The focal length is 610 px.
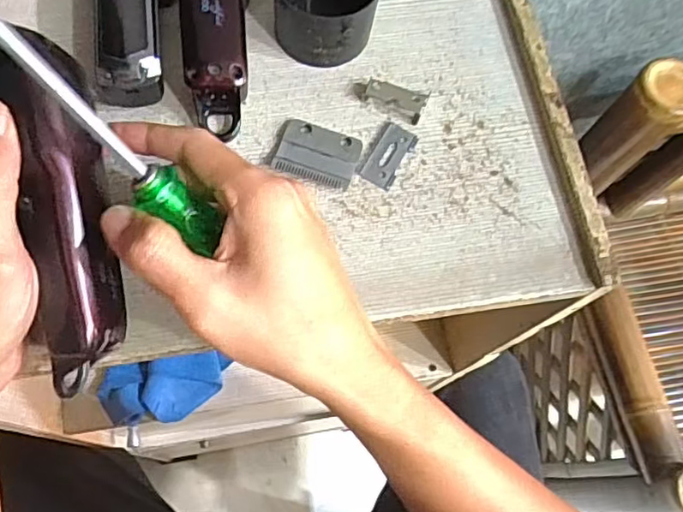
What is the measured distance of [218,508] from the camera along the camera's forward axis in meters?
1.096

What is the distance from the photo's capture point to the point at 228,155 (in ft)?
0.875

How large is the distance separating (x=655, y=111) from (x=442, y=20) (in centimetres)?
39.2

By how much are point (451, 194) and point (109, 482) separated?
18.40 inches

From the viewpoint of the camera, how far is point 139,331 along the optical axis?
313 mm

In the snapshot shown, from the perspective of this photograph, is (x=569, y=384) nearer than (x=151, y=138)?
No

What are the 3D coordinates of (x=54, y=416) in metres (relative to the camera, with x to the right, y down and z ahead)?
(-0.257, 0.144, 0.526)

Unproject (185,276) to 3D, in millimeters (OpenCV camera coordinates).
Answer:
(-64, 9, 247)

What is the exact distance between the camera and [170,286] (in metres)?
0.245

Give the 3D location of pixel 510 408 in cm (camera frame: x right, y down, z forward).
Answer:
(19.0, 17.4, 70.8)

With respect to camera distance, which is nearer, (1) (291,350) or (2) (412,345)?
(1) (291,350)

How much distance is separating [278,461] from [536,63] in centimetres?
93.5

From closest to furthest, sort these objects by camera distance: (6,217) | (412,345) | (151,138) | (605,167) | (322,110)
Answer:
(6,217) < (151,138) < (322,110) < (412,345) < (605,167)

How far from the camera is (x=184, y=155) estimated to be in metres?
0.275

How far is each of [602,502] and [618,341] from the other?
0.248 meters

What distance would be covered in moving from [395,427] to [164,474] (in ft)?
3.089

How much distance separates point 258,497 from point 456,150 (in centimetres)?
92.4

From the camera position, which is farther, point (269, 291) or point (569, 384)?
point (569, 384)

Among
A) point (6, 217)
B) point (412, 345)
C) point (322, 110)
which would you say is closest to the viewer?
point (6, 217)

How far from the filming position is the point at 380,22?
39.2cm

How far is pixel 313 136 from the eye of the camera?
1.180ft

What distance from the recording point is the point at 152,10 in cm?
34.0

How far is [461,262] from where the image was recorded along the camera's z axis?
1.129ft
